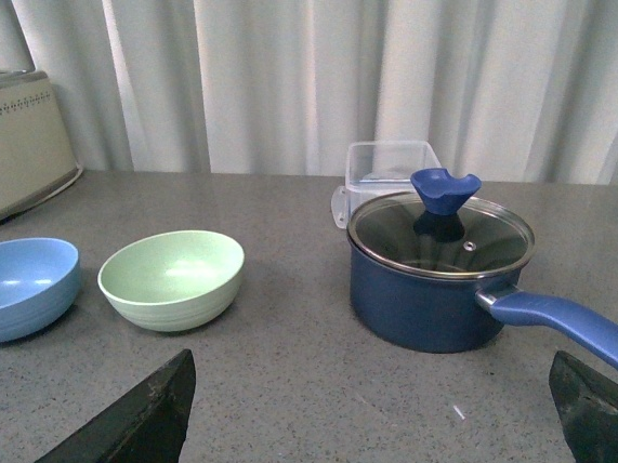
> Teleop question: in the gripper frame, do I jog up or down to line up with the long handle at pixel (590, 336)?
Down
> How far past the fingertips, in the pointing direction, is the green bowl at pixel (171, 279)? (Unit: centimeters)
31 cm
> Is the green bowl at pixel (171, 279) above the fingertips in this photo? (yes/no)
Yes
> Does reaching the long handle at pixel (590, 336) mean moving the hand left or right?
Right
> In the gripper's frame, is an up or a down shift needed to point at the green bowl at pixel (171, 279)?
Down
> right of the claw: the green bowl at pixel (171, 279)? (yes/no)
No
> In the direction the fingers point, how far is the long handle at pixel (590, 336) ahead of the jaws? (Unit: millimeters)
126 mm
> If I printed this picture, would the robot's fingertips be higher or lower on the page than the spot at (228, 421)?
Higher
